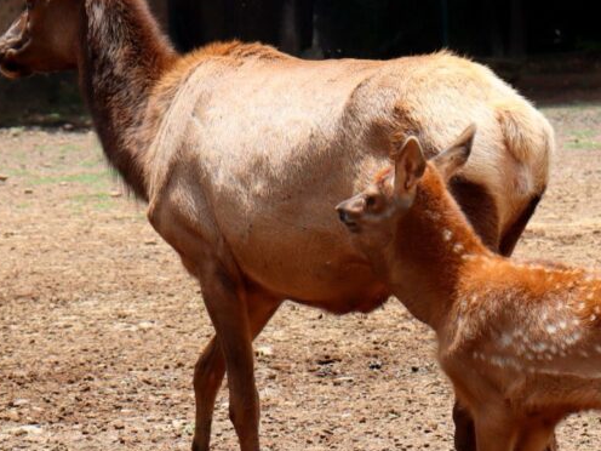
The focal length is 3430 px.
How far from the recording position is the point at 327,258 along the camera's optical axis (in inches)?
423

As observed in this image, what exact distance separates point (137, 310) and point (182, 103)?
6.41 meters

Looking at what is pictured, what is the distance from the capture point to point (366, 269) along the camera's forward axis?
1070cm

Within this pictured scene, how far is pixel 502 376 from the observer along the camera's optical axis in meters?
9.28

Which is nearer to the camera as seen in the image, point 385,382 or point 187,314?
point 385,382

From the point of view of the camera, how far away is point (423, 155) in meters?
9.98

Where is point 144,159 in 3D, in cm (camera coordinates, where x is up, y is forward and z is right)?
(24, 1250, -57)

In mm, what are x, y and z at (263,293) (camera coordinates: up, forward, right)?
(-236, 11825, -127)

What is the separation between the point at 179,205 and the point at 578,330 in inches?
112

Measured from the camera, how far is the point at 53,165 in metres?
32.0

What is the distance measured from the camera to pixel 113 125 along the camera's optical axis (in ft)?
42.9

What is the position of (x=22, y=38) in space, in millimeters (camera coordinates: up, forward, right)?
(763, 14034, -1133)

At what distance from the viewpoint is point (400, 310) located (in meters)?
18.0

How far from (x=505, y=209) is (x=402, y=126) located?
40 cm

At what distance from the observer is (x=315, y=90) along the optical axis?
36.6 feet

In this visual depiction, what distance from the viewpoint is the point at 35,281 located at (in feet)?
66.1

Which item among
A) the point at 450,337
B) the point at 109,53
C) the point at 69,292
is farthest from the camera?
the point at 69,292

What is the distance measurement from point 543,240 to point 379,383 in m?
6.62

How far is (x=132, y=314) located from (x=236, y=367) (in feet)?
22.7

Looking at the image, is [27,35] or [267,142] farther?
[27,35]

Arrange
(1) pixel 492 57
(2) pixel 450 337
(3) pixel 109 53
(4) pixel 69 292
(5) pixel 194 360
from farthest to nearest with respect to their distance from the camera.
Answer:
1. (1) pixel 492 57
2. (4) pixel 69 292
3. (5) pixel 194 360
4. (3) pixel 109 53
5. (2) pixel 450 337

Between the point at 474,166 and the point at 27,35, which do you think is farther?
the point at 27,35

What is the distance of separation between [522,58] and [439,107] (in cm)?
4315
